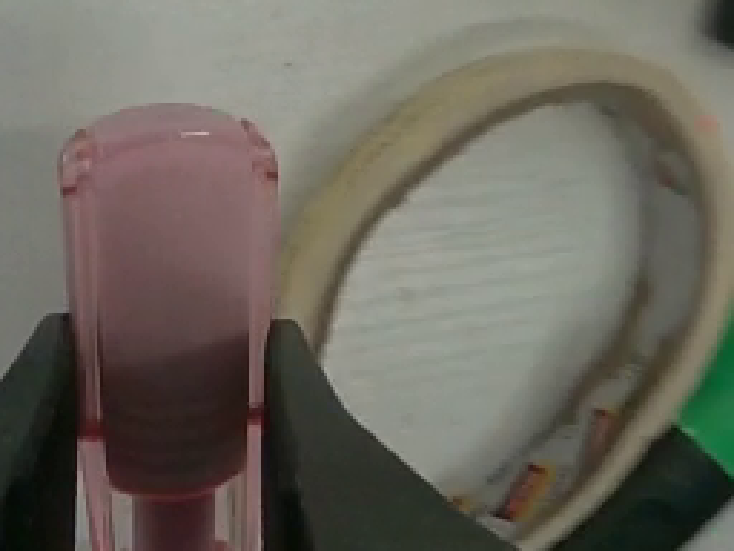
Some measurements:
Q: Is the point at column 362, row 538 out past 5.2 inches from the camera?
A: no
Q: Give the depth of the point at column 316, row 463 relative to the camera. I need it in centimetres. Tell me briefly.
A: In this image, the depth of the point at column 316, row 463 is roughly 9.7 centimetres.
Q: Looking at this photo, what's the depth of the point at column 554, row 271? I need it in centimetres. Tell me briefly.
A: The z-distance from the camera to the point at column 554, row 271 is 21.7 centimetres.
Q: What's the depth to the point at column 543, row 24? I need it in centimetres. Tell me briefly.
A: The point at column 543, row 24 lies at roughly 20.5 centimetres from the camera.
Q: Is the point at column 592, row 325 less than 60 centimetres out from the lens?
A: yes
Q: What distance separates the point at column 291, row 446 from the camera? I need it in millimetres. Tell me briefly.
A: The point at column 291, row 446 appears at a camera distance of 101 millimetres.
